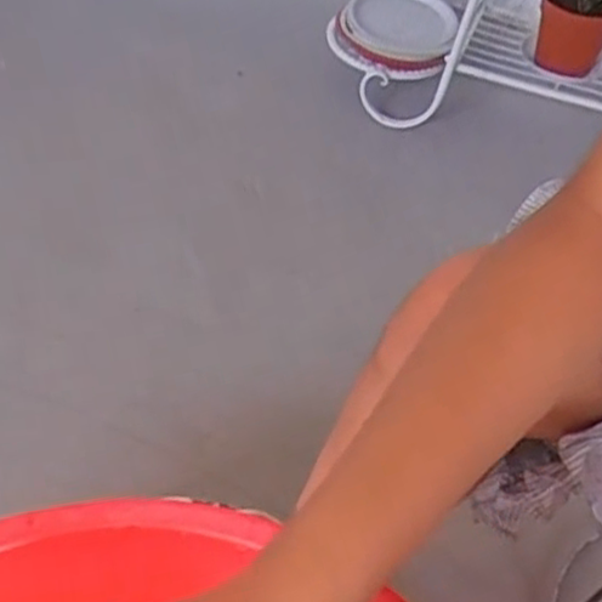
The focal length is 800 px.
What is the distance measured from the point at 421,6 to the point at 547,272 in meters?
1.034

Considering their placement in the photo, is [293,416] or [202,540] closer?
[202,540]

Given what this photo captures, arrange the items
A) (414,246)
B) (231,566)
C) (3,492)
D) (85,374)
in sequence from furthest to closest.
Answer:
(414,246) > (85,374) > (3,492) > (231,566)

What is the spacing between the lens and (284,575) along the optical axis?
0.245m

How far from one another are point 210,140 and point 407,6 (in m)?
0.375

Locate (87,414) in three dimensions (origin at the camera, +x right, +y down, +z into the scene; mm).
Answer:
(-232, 123, 874)

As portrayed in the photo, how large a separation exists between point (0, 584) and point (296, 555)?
1.440ft

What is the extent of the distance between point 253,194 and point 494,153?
0.362m

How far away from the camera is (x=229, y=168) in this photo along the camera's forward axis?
1122 mm

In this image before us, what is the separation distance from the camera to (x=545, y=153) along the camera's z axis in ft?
3.908

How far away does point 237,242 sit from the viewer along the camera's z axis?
1.047 meters

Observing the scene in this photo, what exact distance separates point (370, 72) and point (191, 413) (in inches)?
23.30

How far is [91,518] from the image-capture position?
611 millimetres

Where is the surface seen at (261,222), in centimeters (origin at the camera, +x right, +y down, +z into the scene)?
(-5.4, -10.6, 108.2)

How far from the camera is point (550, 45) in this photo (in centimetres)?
111.6

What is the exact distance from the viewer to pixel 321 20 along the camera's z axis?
149.3cm

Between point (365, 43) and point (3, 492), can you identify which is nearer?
point (3, 492)

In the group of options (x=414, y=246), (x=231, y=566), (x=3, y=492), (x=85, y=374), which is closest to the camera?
(x=231, y=566)

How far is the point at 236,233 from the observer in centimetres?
105.4

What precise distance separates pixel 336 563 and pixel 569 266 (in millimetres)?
155

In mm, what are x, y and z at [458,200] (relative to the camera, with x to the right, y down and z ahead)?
(227, -145, 1152)

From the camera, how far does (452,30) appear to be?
1266 millimetres

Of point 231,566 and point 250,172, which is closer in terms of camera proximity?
point 231,566
